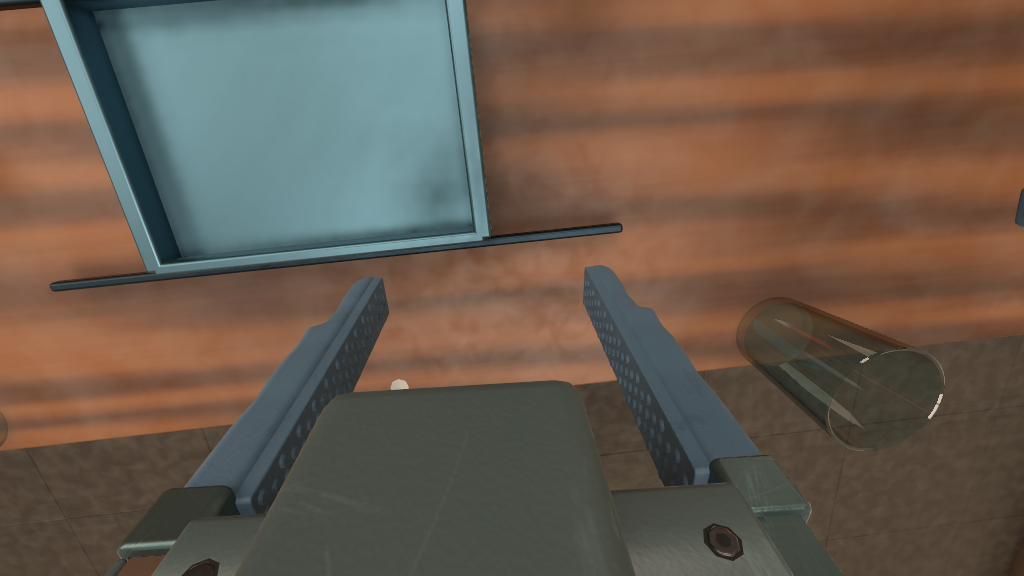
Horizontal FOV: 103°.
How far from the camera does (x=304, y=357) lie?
0.112 metres

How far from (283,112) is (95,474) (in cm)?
164.3

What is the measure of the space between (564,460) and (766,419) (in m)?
1.551

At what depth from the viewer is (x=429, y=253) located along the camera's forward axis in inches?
10.99

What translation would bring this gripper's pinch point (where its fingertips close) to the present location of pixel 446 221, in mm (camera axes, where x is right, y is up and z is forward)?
(-28, 40, 73)

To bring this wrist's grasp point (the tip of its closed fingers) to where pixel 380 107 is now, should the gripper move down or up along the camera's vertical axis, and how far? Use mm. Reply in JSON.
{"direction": "up", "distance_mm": 98}

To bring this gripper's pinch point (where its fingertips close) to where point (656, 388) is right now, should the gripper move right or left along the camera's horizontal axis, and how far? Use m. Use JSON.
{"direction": "right", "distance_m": 0.045}

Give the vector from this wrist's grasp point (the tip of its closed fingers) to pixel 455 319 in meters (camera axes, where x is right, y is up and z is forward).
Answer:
(-0.030, -0.022, 0.127)

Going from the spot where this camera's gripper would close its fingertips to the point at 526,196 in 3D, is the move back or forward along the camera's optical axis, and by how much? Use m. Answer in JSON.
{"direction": "forward", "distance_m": 0.103}

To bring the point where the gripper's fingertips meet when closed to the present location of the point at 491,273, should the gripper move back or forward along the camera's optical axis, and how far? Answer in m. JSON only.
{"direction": "forward", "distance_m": 0.118}

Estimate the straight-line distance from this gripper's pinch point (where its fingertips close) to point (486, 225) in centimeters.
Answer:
6.9

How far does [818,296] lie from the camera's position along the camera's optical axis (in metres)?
0.306

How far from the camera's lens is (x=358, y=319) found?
0.438ft

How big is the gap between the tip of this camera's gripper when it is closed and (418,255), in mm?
125

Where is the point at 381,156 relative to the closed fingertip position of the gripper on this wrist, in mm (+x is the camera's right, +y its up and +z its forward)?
(-62, 74, 60)

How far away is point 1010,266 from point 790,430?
1.237 meters

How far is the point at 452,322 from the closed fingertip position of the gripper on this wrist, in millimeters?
134

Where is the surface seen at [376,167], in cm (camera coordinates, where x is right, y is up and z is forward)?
(-7.6, 6.8, 23.0)

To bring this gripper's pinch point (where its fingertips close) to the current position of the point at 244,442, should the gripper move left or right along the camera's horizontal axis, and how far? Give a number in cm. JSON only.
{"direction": "left", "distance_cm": 4.5}

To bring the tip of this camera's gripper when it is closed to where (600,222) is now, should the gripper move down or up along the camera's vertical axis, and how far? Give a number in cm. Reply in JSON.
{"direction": "up", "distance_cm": 4.6}
